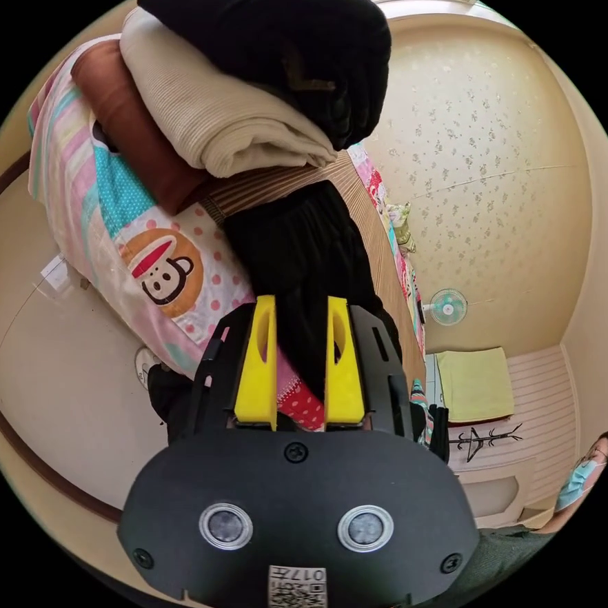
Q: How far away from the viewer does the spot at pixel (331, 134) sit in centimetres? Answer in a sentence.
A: The distance from the camera to the spot at pixel (331, 134) is 22.1 centimetres.
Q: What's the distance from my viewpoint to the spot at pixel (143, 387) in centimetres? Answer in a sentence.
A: Measured from the camera, the spot at pixel (143, 387) is 60.9 centimetres away.
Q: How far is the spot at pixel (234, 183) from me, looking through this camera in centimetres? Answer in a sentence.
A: The z-distance from the camera to the spot at pixel (234, 183) is 23.5 centimetres.
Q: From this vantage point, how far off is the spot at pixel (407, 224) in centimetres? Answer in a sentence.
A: Along the camera's viewing axis, the spot at pixel (407, 224) is 159.6 centimetres out.
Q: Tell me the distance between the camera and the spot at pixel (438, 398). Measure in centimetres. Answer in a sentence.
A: The picture puts the spot at pixel (438, 398) at a depth of 216.8 centimetres.
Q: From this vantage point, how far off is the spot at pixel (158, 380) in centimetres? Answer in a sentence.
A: The depth of the spot at pixel (158, 380) is 42.7 centimetres.
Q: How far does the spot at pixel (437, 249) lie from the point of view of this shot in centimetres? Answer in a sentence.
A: The range from the camera to the spot at pixel (437, 249) is 179.1 centimetres.
